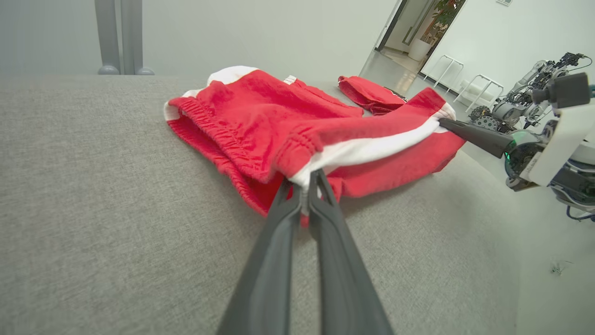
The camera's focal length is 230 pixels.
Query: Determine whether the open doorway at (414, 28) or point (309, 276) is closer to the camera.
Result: point (309, 276)
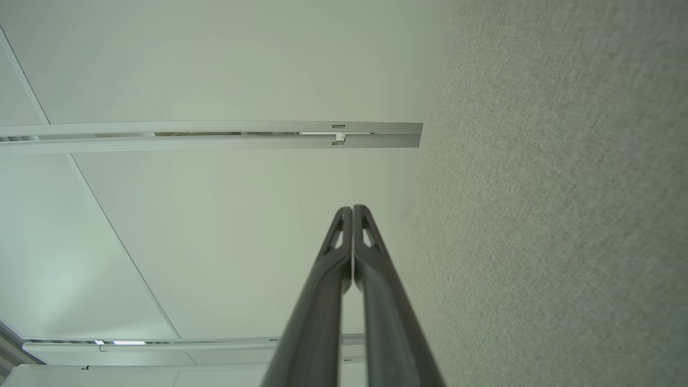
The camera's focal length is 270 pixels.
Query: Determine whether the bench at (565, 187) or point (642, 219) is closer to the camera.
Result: point (642, 219)
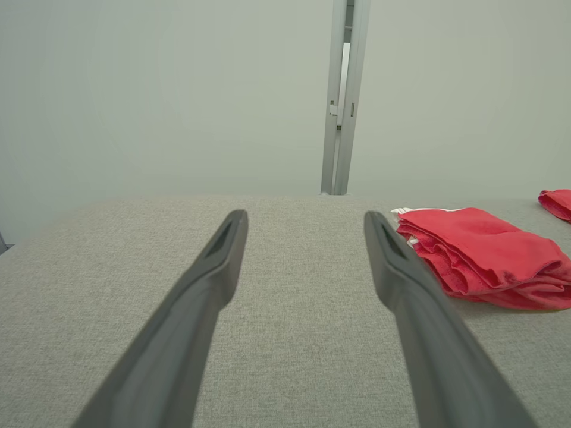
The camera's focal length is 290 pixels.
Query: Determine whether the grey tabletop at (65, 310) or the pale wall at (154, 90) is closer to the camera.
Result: grey tabletop
